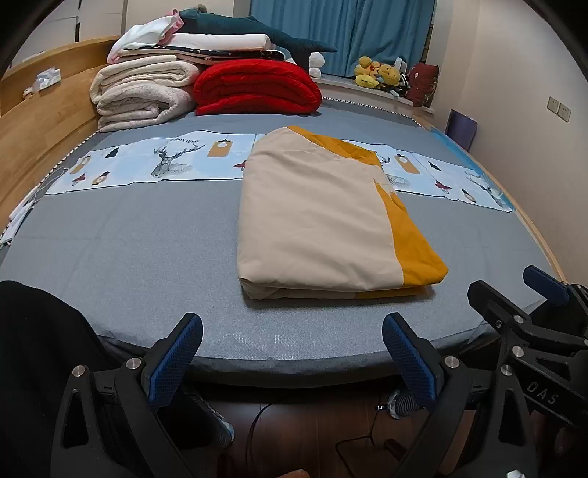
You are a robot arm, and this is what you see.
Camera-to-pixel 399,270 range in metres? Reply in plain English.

The range from the camera to pixel 399,270 is 0.266 m.

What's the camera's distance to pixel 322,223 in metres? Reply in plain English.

The camera is separated from pixel 322,223 by 0.288 m.

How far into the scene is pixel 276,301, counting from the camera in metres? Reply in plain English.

From the viewpoint of this photo, pixel 276,301 is 0.270 m away.

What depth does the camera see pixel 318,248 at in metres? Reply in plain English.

Pixel 318,248 has a depth from the camera of 0.268 m.

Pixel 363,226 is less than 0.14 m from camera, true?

Nope.

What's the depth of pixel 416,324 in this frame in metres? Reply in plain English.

The distance between the lens and pixel 416,324 is 0.271 m.

